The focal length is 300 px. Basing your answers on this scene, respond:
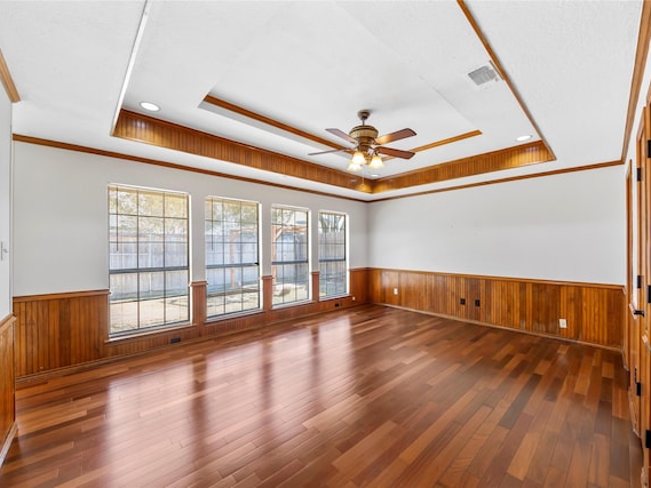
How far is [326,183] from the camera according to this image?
16.9 ft

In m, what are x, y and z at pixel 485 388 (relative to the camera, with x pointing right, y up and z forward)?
(1.53, -1.37, 2.88)

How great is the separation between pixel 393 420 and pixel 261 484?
1093mm

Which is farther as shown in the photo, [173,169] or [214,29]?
[173,169]

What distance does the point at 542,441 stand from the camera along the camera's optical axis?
83.0 inches

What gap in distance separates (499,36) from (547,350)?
152 inches

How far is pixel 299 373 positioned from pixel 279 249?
2648 millimetres

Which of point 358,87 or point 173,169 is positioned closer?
point 358,87

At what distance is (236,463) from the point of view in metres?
1.92

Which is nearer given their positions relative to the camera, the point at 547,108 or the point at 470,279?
the point at 547,108

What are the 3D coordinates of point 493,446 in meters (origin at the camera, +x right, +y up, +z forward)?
(1.15, -1.38, 2.06)

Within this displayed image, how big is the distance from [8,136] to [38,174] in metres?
1.32

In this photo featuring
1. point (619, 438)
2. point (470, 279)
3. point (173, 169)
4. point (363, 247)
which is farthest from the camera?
point (363, 247)

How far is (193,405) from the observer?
103 inches

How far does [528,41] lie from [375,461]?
265 centimetres

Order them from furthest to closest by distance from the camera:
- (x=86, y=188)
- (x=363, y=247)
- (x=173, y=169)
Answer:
(x=363, y=247) > (x=173, y=169) > (x=86, y=188)

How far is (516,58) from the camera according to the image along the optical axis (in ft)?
6.02

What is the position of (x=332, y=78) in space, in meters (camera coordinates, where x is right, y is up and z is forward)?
(0.06, 1.40, 2.56)

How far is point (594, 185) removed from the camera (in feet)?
13.4

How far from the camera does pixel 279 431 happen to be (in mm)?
2234

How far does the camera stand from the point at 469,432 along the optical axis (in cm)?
221

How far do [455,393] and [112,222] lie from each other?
4259 mm

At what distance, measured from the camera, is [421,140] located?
3.98 metres
